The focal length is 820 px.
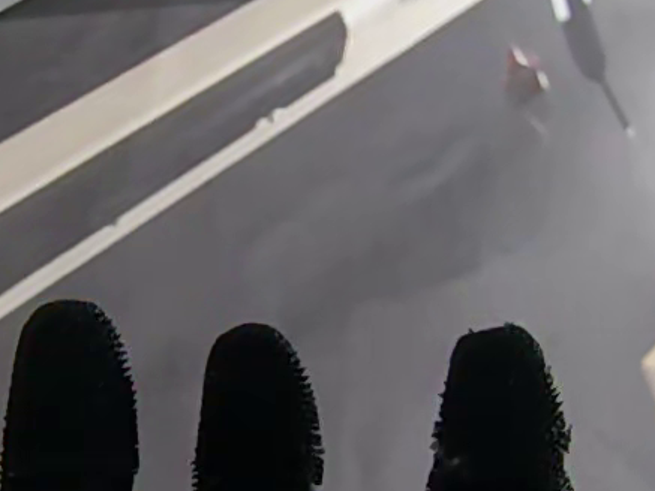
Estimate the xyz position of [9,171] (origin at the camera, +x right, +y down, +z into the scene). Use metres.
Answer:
(-0.220, -0.050, 0.561)

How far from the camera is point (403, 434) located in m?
0.731

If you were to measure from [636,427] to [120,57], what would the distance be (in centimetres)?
66.7

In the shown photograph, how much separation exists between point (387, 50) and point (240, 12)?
0.148 m

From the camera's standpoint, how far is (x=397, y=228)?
0.751m

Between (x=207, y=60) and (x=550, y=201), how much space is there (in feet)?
1.294

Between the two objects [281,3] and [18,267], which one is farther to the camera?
[281,3]

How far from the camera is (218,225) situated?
0.650 m

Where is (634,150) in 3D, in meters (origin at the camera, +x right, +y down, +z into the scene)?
(0.334, -0.100, 0.949)

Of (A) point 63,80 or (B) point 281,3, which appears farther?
(B) point 281,3

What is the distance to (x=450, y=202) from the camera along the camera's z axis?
2.588 ft

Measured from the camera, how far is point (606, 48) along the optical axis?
0.936 meters

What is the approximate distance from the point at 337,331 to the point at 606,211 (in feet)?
1.224

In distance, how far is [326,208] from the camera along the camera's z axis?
2.323 feet

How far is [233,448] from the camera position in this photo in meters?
0.114

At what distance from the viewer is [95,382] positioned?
0.105 meters

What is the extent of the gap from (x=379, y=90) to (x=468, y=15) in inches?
5.34

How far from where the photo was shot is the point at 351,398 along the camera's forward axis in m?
0.703

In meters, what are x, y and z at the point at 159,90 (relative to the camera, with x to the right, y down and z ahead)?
(-0.129, -0.115, 0.634)

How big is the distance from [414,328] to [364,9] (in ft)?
0.931
